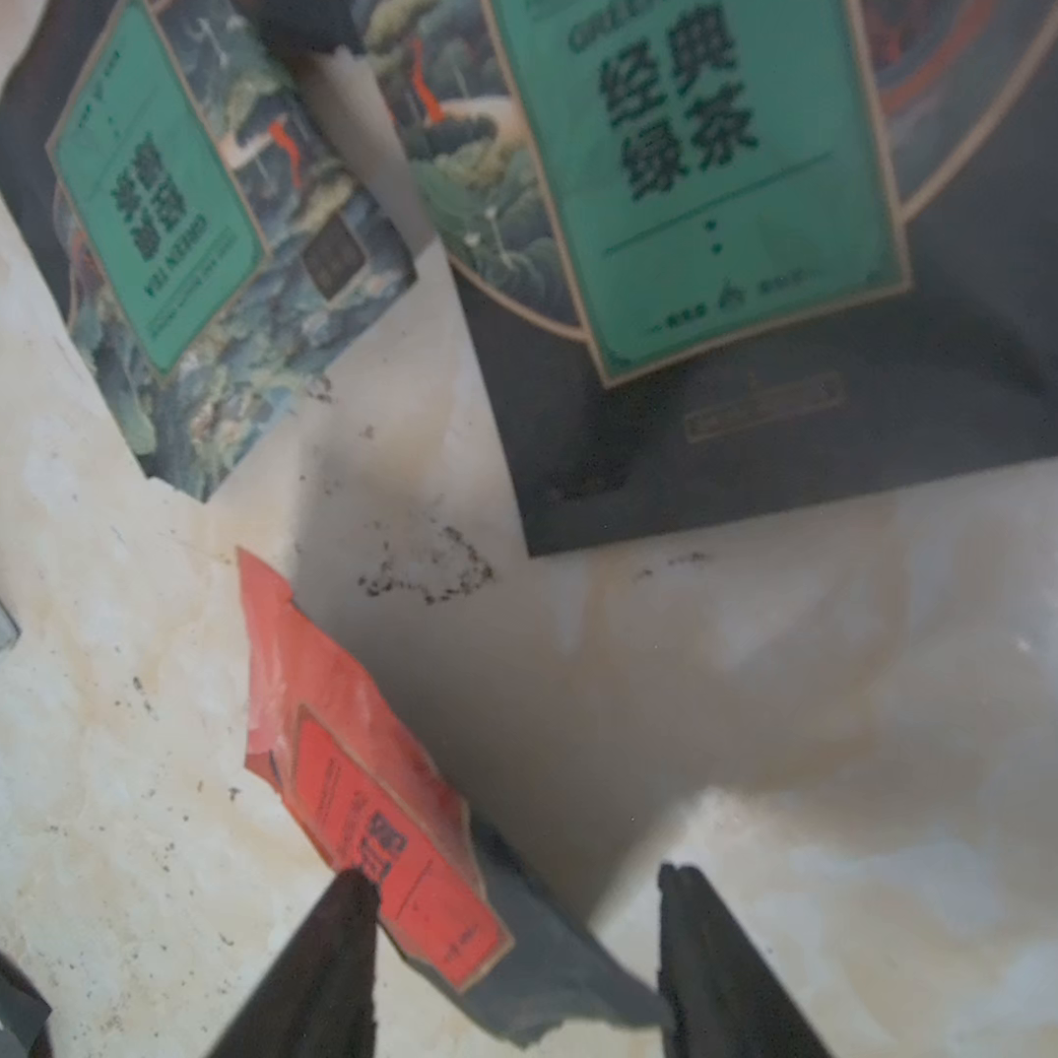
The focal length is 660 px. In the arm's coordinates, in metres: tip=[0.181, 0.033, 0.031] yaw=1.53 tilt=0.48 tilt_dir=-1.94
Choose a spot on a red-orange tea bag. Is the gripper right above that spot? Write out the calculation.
Red-orange tea bag: pixel (368, 775)
Going straight down, the gripper lands at: (580, 789)
Gap right in the image ≈ -0.026 m
Gap up in the image ≈ 0.009 m
Image right, in the arm's axes = (cos(yaw), sin(yaw)) = (cos(1.53), sin(1.53)) = (0.041, 0.999)
Image up, in the arm's axes = (-sin(yaw), cos(yaw)) = (-0.999, 0.041)
Move = gap right * image right + gap up * image up = -0.026 * (0.041, 0.999) + 0.009 * (-0.999, 0.041) = (-0.010, -0.026) m
Target = tip + move = (0.181, 0.033) + (-0.010, -0.026) = (0.171, 0.007) m
Distance to move = sqrt((-0.010)^2 + (-0.026)^2) = 0.028 m
Lined up (within 0.02 m)? 0.028 >= 0.02, so no
